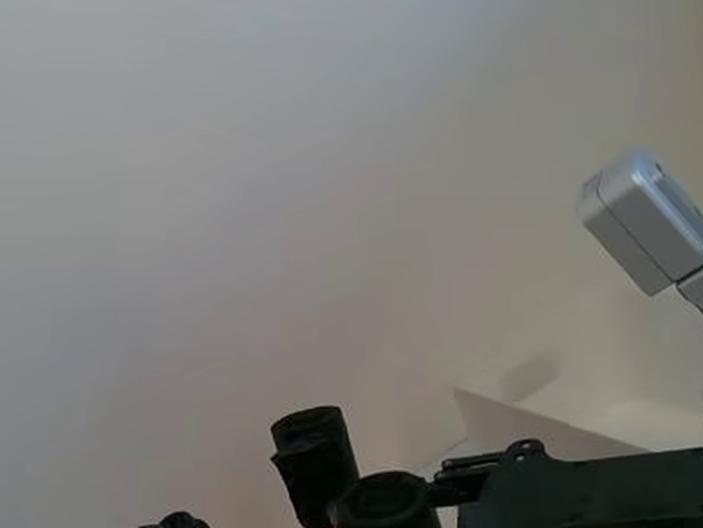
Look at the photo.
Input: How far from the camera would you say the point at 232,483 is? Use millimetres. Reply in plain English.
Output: Measured from the camera, the point at 232,483 is 573 mm away.
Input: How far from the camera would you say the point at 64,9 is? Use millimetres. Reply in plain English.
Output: Measured from the camera, the point at 64,9 is 488 mm away.
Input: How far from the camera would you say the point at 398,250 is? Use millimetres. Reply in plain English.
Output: Measured from the camera, the point at 398,250 is 646 mm away.
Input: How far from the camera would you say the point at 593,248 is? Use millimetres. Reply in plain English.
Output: Measured from the camera, the point at 593,248 is 775 mm away.
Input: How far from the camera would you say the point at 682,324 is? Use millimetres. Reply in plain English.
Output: Measured from the camera, the point at 682,324 is 603 mm away.
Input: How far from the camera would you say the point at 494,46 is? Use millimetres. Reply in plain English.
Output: Measured from the camera, the point at 494,46 is 688 mm away.
